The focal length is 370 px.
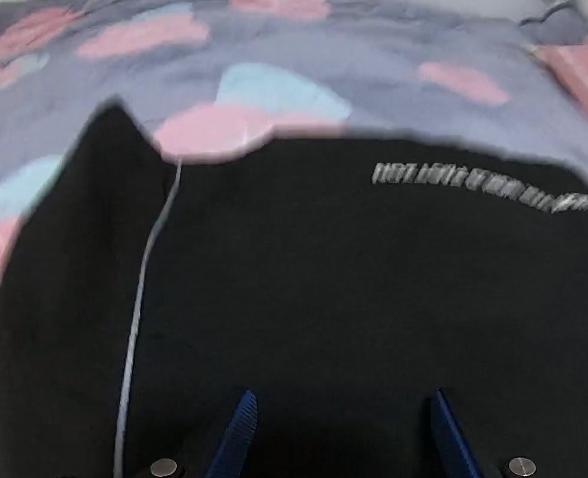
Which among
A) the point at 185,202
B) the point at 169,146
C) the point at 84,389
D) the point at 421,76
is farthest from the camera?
the point at 421,76

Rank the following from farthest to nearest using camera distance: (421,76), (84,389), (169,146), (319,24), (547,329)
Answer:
(319,24)
(421,76)
(169,146)
(547,329)
(84,389)

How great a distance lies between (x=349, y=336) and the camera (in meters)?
0.122

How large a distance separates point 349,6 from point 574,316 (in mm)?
792

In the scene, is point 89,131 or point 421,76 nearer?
point 89,131

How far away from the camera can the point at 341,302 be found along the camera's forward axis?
0.131 metres

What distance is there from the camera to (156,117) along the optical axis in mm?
348

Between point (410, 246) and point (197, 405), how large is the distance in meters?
0.102

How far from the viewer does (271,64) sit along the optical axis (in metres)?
0.454

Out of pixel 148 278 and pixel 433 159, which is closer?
pixel 148 278

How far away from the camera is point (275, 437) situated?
99 mm

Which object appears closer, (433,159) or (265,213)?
(265,213)

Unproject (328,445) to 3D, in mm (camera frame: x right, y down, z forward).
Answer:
(9, 61, 97)

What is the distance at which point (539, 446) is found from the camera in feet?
0.306

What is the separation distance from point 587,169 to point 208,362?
0.555 m

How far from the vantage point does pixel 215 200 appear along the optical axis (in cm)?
17.1

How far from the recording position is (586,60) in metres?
0.579

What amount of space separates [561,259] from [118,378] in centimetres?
20.4

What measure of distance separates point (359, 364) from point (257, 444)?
0.140ft

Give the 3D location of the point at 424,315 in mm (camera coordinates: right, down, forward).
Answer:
(48, 28, 128)

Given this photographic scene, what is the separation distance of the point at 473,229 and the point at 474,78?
520 millimetres

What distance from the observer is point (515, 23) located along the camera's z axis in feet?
2.623

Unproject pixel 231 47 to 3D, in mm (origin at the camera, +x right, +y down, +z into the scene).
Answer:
(-99, -286, 491)
